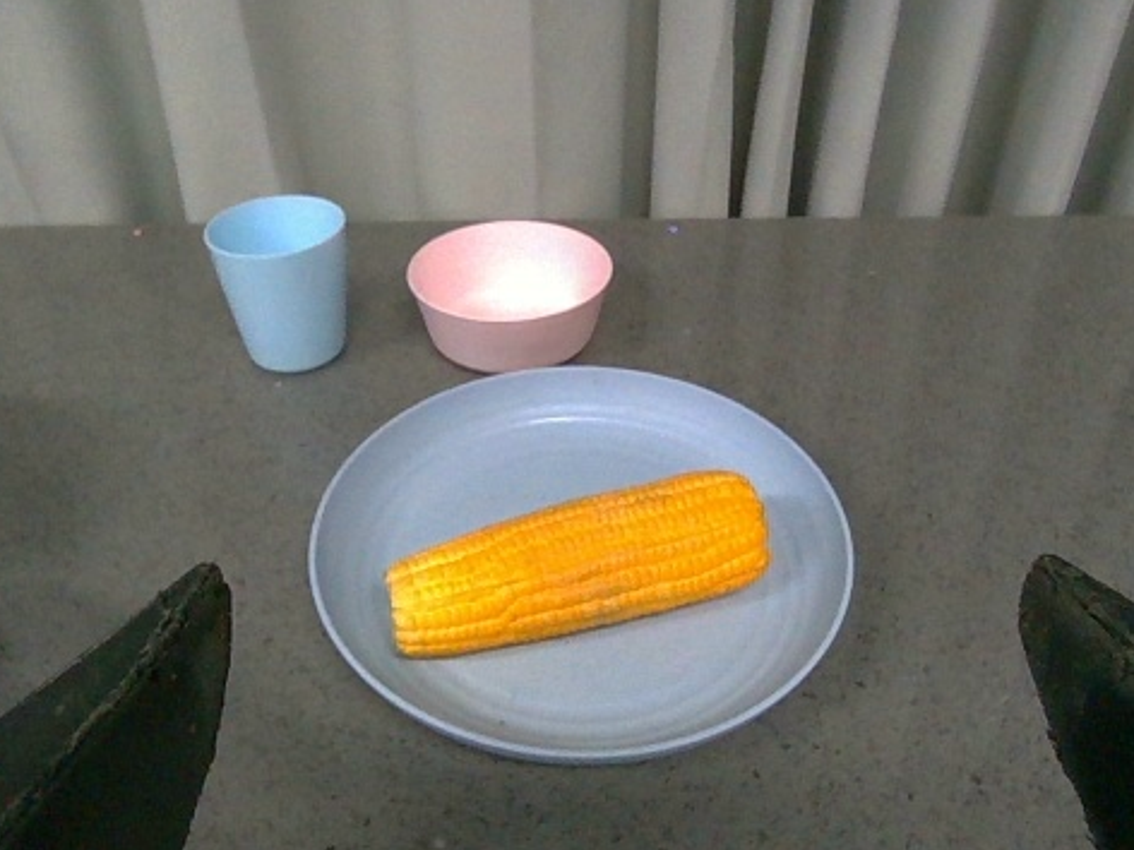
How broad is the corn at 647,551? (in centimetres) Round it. 5 centimetres or so.
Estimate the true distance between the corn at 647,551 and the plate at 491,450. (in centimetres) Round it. I'd say 13 centimetres.
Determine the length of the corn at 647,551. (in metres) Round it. Best guess, 0.15 metres.
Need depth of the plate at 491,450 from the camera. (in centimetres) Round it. 48 centimetres, roughly.
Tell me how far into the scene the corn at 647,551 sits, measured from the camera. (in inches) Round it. It's about 15 inches away.
